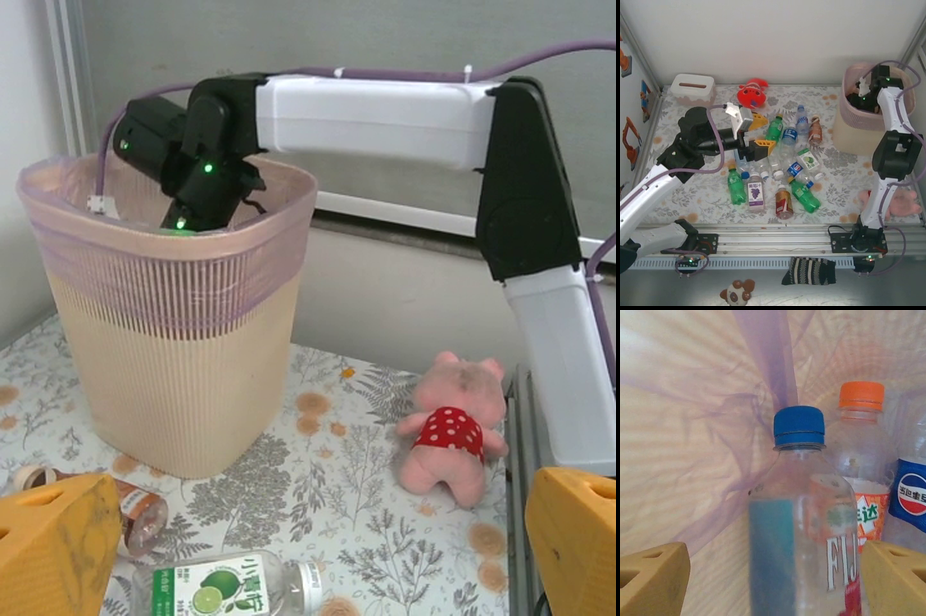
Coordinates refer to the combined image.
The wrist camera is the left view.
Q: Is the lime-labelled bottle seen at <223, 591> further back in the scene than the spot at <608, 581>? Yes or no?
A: Yes
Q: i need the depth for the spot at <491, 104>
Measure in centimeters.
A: 32.7
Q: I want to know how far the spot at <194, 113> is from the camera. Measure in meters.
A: 0.402
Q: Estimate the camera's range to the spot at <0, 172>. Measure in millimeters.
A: 723
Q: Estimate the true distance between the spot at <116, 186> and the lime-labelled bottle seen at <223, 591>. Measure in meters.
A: 0.426
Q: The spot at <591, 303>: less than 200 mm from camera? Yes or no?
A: No
